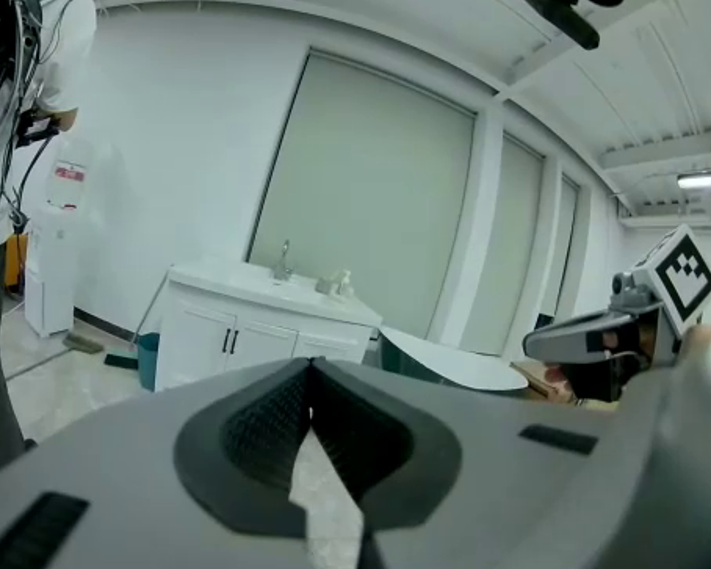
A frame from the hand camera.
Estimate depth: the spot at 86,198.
0.94 m

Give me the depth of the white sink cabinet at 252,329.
1.01 m

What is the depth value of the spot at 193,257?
1.27 m

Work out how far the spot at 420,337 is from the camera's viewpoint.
2.00 m

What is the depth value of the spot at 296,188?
1.50 m

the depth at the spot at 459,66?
1.39 m

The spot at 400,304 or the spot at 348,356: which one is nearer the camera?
The spot at 348,356

